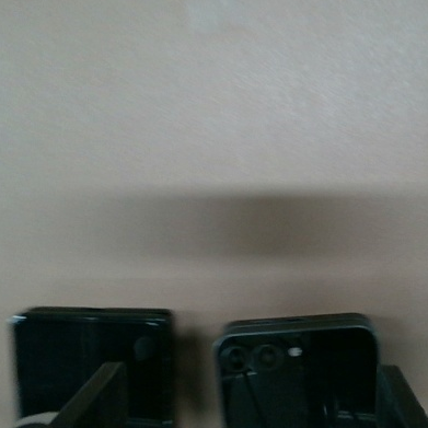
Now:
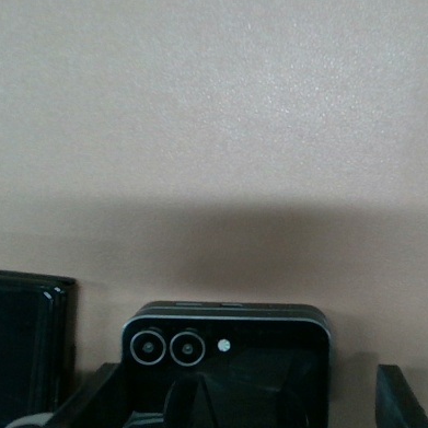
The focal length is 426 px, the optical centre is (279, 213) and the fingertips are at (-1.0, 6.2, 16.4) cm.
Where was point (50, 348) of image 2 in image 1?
[160, 363]
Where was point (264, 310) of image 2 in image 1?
[321, 320]
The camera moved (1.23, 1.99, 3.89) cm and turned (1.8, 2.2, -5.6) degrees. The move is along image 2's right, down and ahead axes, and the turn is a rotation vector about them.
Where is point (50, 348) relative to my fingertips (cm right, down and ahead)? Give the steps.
In image 1: (160, 363)
Lens distortion: small
Corrected for the turn = (160, 363) rotated by (-1.8, -2.2, 5.6) degrees = (126, 367)
Parallax in x = 126 - 50 = 76 px
Pixels from centre = 126 - 279 = -153 px
Depth = (focal length × move right - pixels from centre × move ahead) / parallax = (426 × 1.23 - (-153) × 3.89) / 76 = (523.98 - (-595.17)) / 76 = 1119.15 / 76 = 14.7 cm
Right of the camera = (x - centre x) × depth / focal length = (50 - 279) × 14.7 / 426 = -7.9 cm
Down from the camera = (y - centre y) × depth / focal length = (348 - 213) × 14.7 / 426 = 4.7 cm
Offset = (right, down, depth) - fingertips = (-7.9, 4.7, 14.7) - (-1.0, 6.2, 16.4) = (-6.9, -1.5, -1.7) cm
Between the fingers? no
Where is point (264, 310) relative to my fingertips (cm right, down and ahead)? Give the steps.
In image 1: (321, 320)
Lens distortion: small
Corrected for the turn = (321, 320) rotated by (-1.8, -2.2, 5.6) degrees = (294, 337)
Parallax in x = 294 - 264 = 30 px
Pixels from centre = 294 - 279 = 15 px
Depth = (focal length × move right - pixels from centre × move ahead) / parallax = (426 × 1.23 - 15 × 3.89) / 30 = (523.98 - 58.35) / 30 = 465.63 / 30 = 15.5 cm
Right of the camera = (x - centre x) × depth / focal length = (264 - 279) × 15.5 / 426 = -0.5 cm
Down from the camera = (y - centre y) × depth / focal length = (310 - 213) × 15.5 / 426 = 3.5 cm
Offset = (right, down, depth) - fingertips = (-0.5, 3.5, 15.5) - (-1.0, 6.2, 16.4) = (0.5, -2.7, -0.9) cm
Between the fingers? no
